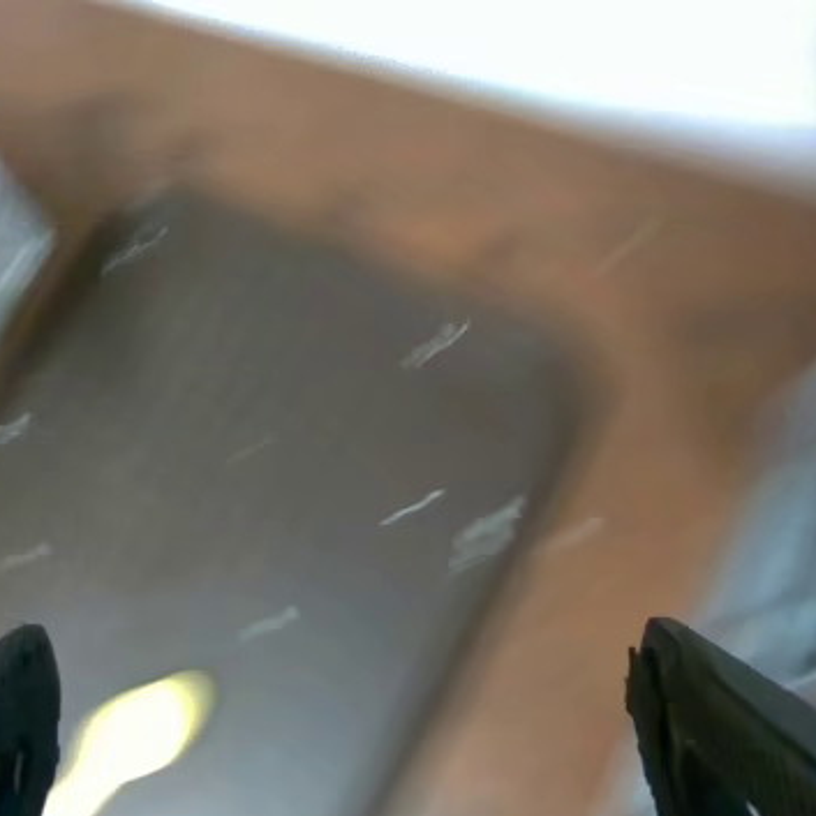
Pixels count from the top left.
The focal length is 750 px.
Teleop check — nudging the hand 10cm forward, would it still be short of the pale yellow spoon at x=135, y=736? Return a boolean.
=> True
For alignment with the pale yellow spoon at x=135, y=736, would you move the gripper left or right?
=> Left.
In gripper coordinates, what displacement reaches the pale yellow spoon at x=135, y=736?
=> Left: 9.2cm, then down: 20.9cm, then forward: 18.0cm.
